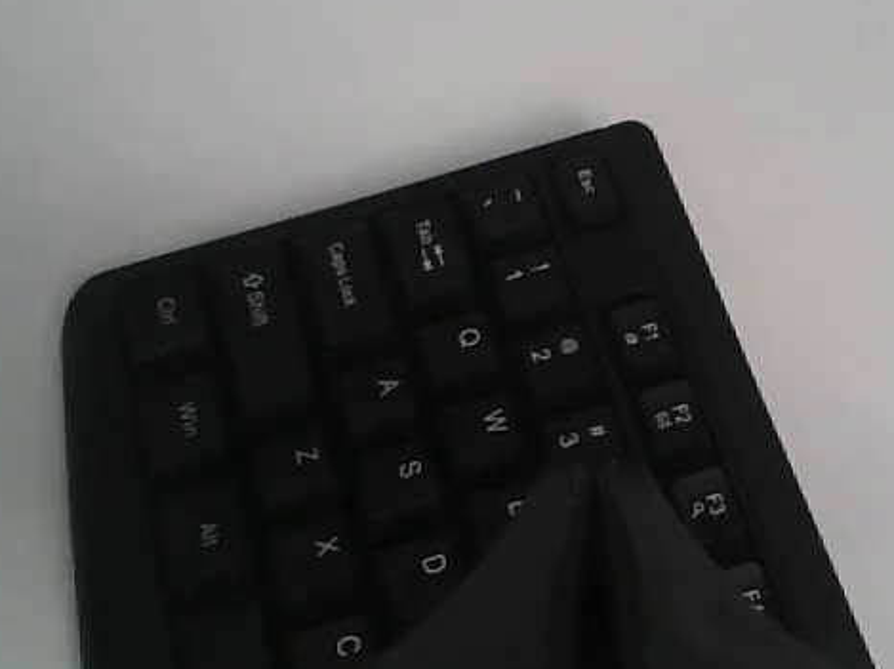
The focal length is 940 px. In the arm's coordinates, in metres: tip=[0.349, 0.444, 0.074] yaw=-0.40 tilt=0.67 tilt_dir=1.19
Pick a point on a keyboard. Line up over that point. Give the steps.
Keyboard: pixel (351, 395)
Where the gripper would land: (581, 600)
Offset right in the image ≈ -0.049 m
Offset up in the image ≈ 0.040 m
Image right, in the arm's axes = (cos(yaw), sin(yaw)) = (cos(-0.40), sin(-0.40)) = (0.921, -0.389)
Image up, in the arm's axes = (-sin(yaw), cos(yaw)) = (0.389, 0.921)
Move = offset right × image right + offset up × image up = -0.049 × (0.921, -0.389) + 0.040 × (0.389, 0.921) = (-0.030, 0.056) m
Target = tip + move = (0.349, 0.444) + (-0.030, 0.056) = (0.319, 0.500) m
Length of the move = √((-0.030)² + 0.056²) = 0.064 m
Lined up already (within 0.02 m)? 0.064 ≥ 0.02, so no
